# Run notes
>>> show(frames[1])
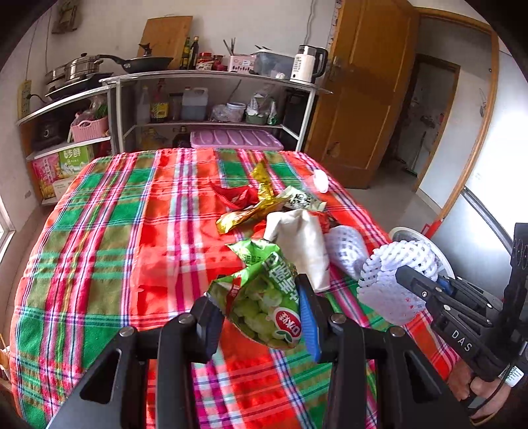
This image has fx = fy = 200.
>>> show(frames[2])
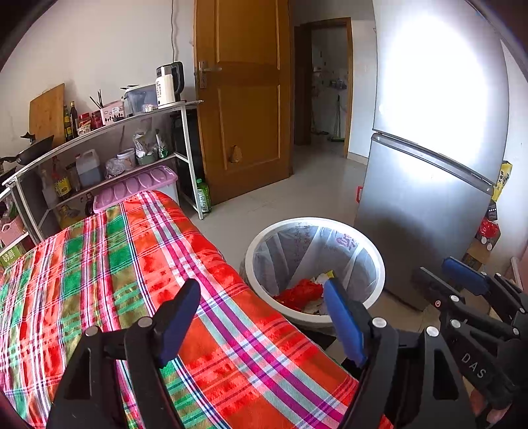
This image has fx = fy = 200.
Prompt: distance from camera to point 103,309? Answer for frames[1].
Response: Around 0.142 m

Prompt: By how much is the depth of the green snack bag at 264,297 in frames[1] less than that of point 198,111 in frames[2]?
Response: 0.913 m

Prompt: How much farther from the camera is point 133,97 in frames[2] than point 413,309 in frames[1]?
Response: 0.659 m

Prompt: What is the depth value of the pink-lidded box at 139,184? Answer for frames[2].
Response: Around 0.988 m

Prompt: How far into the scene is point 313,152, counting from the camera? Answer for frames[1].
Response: Around 1.280 m

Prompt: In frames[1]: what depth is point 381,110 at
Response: Around 1.147 m

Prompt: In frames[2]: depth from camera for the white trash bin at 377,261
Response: Around 0.312 m

